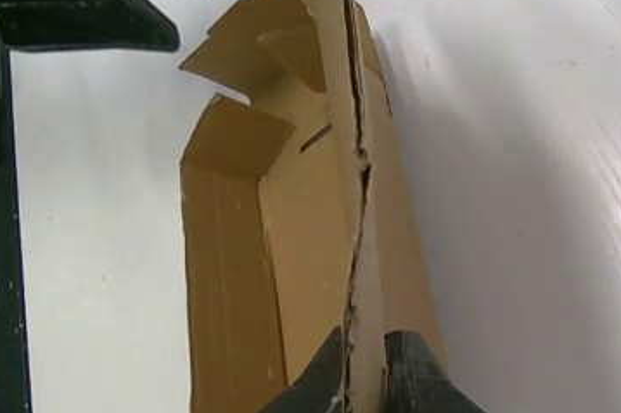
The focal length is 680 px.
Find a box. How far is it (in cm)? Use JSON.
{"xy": [301, 242], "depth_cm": 33.2}
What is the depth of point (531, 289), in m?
0.272
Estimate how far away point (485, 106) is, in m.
0.311
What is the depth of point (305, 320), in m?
0.315
